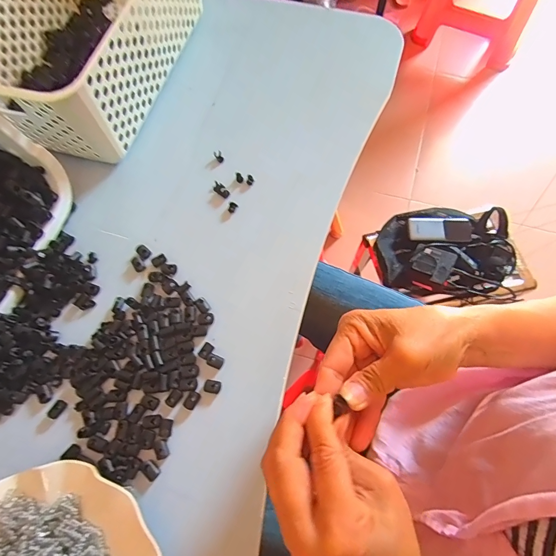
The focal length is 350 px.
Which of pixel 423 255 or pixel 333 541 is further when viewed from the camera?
pixel 423 255

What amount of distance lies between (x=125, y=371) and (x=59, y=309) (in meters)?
0.098

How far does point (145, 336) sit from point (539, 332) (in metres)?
0.338

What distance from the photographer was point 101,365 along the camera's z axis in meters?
0.319

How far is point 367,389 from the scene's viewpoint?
0.238m

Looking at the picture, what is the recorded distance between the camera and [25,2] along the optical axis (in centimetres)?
41.6

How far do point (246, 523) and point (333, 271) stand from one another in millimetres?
298

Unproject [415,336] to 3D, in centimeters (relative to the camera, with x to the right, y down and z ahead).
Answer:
(9.4, 4.0, 24.1)

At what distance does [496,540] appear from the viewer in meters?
0.224

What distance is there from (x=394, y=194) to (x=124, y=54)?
0.945m

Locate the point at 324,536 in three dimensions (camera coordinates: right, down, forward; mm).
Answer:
(25, 135, 182)

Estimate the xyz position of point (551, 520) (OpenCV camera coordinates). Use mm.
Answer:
(150, 134, 192)

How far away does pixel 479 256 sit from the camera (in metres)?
0.701

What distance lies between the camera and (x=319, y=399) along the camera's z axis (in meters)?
0.235

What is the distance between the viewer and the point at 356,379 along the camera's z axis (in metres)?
0.243

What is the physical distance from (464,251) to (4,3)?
2.629 ft

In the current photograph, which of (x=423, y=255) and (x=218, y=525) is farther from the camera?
(x=423, y=255)

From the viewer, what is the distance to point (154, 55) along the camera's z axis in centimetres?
39.5

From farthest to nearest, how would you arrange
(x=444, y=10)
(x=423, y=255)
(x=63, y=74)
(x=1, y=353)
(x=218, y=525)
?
(x=444, y=10), (x=423, y=255), (x=63, y=74), (x=1, y=353), (x=218, y=525)

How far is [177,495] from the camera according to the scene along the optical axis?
0.281 m

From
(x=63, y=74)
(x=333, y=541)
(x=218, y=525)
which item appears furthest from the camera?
(x=63, y=74)

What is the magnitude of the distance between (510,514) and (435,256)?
53.6 centimetres

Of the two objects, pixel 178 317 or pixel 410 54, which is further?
pixel 410 54
